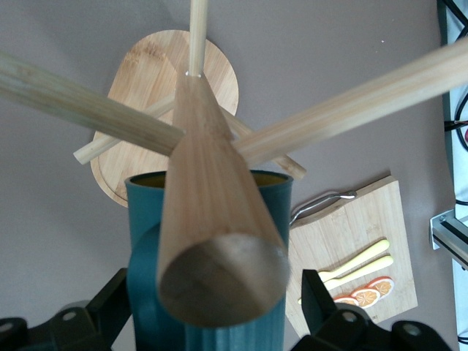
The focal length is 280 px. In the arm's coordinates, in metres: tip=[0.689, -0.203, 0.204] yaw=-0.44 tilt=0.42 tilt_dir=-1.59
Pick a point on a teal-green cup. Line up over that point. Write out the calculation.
Teal-green cup: at (158, 332)
Where the gripper would land: (196, 154)
Gap right in the picture ≈ -0.025 m
Gap up in the picture ≈ 0.040 m (measured parallel to the ground, though from here the point appears below the landing spot)
Picture right, in the arm's axes = (cos(yaw), sin(yaw)) = (cos(-0.44), sin(-0.44)) = (0.905, -0.426)
Picture up, in the arm's axes = (-sin(yaw), cos(yaw)) = (0.426, 0.905)
Move = gap right × picture right + gap up × picture up = -0.025 × (0.905, -0.426) + 0.040 × (0.426, 0.905) = (-0.006, 0.047) m
Goal = tip + move = (0.689, -0.203) + (-0.006, 0.047) = (0.683, -0.156) m
Length of the move = √((-0.006)² + 0.047²) = 0.047 m
Lined up to begin with (within 0.02 m)? 0.047 ≥ 0.02, so no
